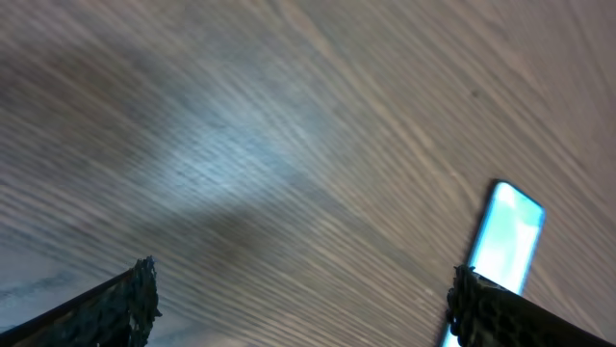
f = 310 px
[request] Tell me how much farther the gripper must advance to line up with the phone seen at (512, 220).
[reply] 0.14 metres
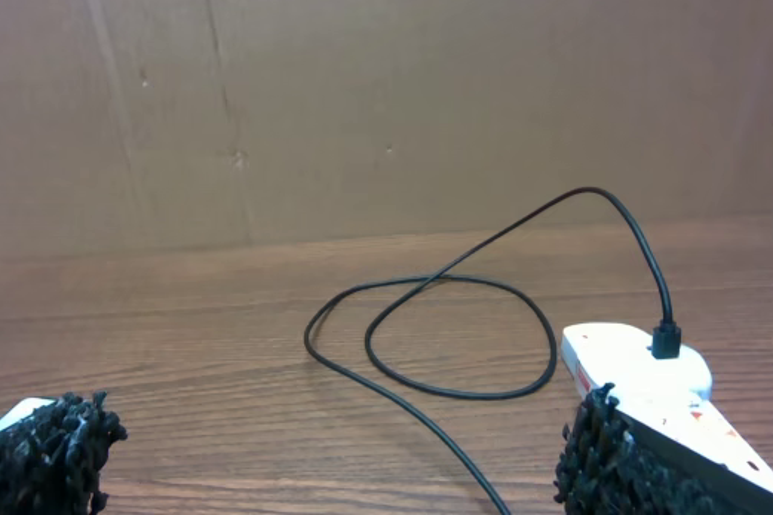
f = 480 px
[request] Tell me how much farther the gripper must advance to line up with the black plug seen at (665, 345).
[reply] 0.17 metres
